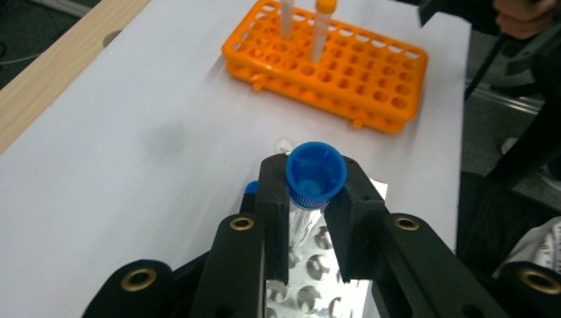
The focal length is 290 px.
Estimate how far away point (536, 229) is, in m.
0.398
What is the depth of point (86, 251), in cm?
27.7
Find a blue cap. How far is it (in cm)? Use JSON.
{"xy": [316, 167], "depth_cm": 9.6}
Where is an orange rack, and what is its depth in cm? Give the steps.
Location: (363, 82)
Edges: (231, 36), (420, 98)
Span in pixels = sqrt((420 - 231)^2 + (98 - 36)^2) = 199 px
Real span ≈ 24.0 cm
Depth = focal length * real span / span in pixels = 290 * 24.0 / 199 = 35.0 cm
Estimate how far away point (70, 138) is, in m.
0.334
